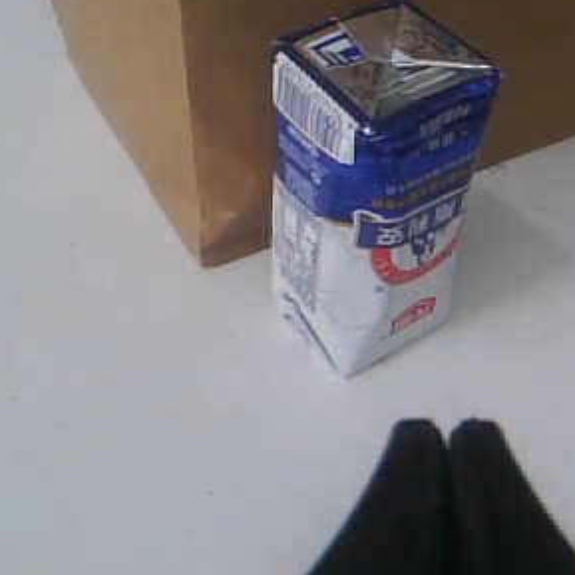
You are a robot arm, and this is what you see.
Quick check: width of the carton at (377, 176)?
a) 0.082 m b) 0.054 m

b)

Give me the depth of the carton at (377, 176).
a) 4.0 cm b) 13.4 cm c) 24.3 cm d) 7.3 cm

c)

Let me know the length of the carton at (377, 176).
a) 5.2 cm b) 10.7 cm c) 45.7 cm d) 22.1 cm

b)

